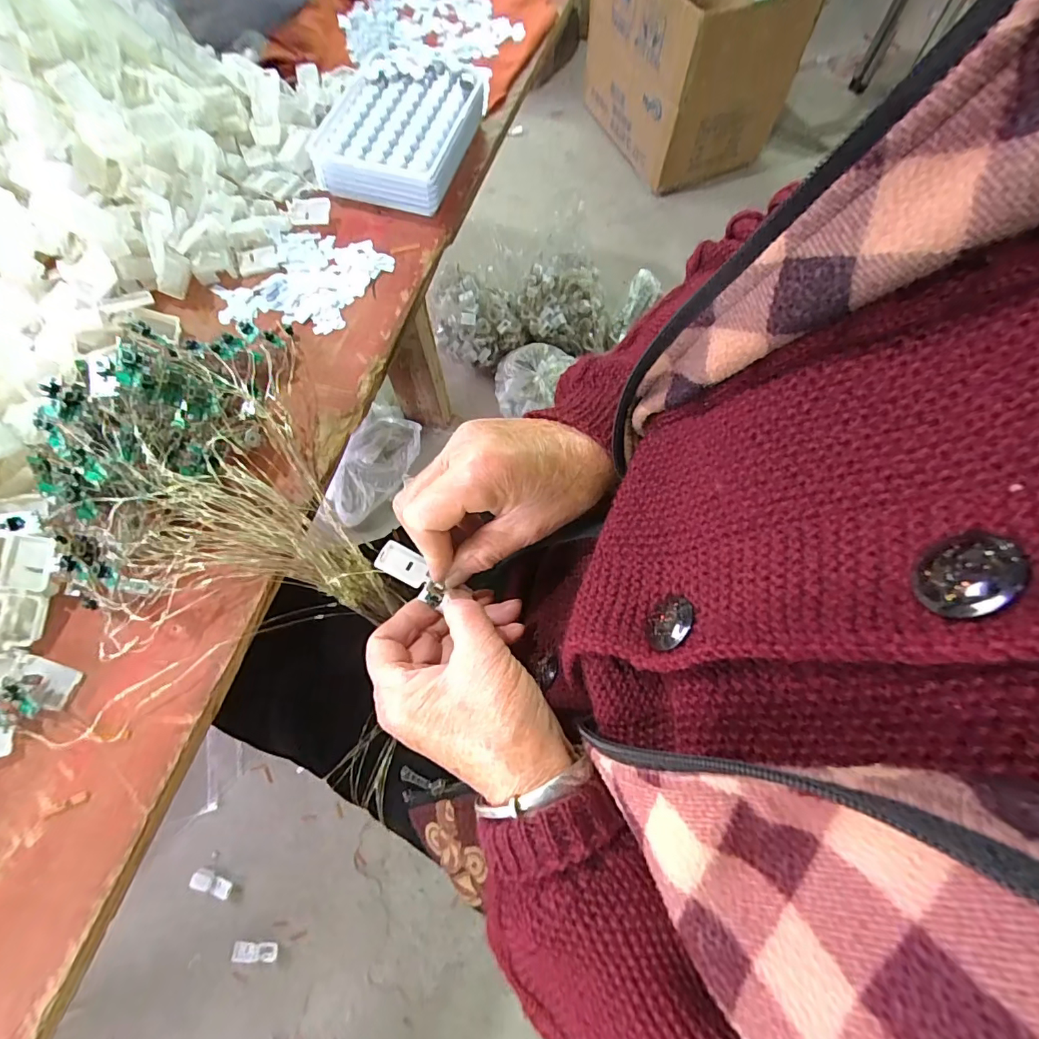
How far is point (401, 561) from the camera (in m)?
0.270
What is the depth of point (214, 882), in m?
0.658
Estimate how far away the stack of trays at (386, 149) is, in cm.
37.8
